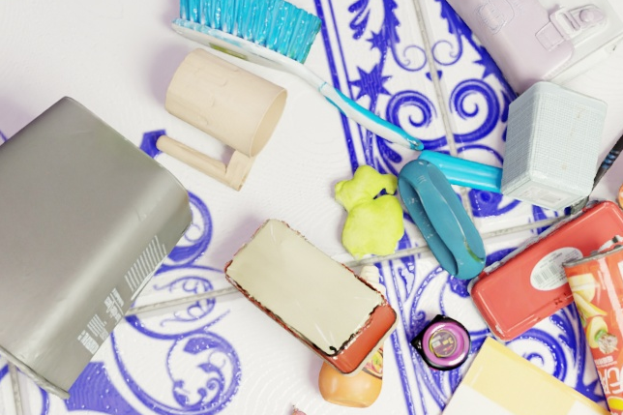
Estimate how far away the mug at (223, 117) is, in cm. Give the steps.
Edges: (166, 90), (269, 141)
Actual size across the line of sight ≈ 12.3 cm
Apparent size = √((269 - 166)² + (141 - 90)²) = 115 px
Focal length ≈ 890 px
Distance from the camera = focal length · actual size / apparent size = 890 · 12.3 / 115 = 95.2 cm
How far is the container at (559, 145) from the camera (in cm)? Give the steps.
Edges: (560, 85), (545, 208)
Actual size across the line of sight ≈ 13.6 cm
Apparent size = √((560 - 545)² + (208 - 85)²) = 124 px
Distance from the camera = focal length · actual size / apparent size = 890 · 13.6 / 124 = 97.6 cm
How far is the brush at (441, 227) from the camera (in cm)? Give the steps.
Edges: (407, 163), (477, 276)
Actual size across the line of sight ≈ 14.3 cm
Apparent size = √((477 - 407)² + (276 - 163)²) = 133 px
Distance from the camera = focal length · actual size / apparent size = 890 · 14.3 / 133 = 95.7 cm
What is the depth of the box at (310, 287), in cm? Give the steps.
Edges: (246, 242), (377, 346)
Actual size across the line of sight ≈ 16.8 cm
Apparent size = √((377 - 246)² + (346 - 242)²) = 167 px
Distance from the camera = focal length · actual size / apparent size = 890 · 16.8 / 167 = 89.5 cm
